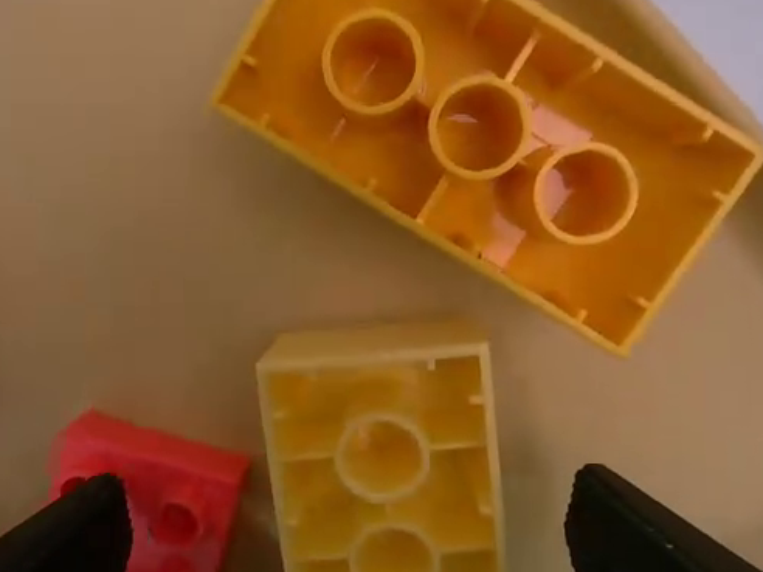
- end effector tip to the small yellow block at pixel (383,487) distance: 15 mm.
